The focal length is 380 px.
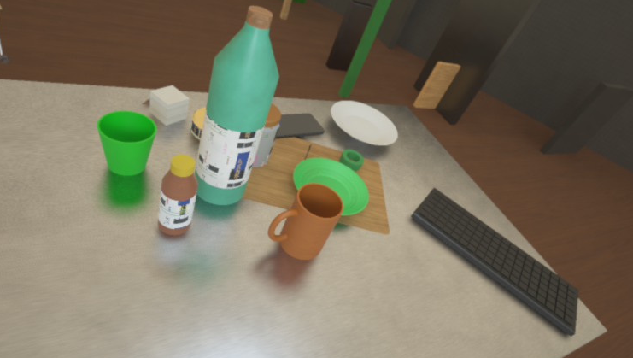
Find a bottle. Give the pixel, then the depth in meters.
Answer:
(178, 196), 0.512 meters

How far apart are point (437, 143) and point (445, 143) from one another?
5.807ft

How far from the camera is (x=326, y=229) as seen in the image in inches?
22.29

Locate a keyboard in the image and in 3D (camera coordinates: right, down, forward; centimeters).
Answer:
(501, 259), at (37.2, 16.2, 74.9)

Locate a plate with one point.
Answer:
[335,180]

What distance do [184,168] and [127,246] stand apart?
0.143m

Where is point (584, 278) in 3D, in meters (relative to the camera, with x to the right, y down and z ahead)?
(1.517, 0.565, 2.088)

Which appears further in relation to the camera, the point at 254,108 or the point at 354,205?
the point at 354,205

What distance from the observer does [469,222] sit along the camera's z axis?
802 mm

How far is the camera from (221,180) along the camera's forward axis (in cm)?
59.7

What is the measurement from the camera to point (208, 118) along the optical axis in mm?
543

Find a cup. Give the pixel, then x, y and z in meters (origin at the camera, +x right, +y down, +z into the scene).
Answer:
(126, 132), at (-0.310, -0.077, 0.628)

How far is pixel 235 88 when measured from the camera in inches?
19.33

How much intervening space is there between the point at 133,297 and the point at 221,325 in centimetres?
11.4

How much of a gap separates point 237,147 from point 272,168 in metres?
0.192

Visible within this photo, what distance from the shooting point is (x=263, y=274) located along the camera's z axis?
0.566m

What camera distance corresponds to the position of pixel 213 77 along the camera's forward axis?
1.655ft

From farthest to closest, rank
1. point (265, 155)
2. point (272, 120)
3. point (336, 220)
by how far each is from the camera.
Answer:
1. point (265, 155)
2. point (272, 120)
3. point (336, 220)

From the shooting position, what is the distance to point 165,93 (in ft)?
2.379

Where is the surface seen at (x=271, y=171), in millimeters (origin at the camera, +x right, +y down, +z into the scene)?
(-88, -15, 737)

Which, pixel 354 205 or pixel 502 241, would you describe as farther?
pixel 502 241
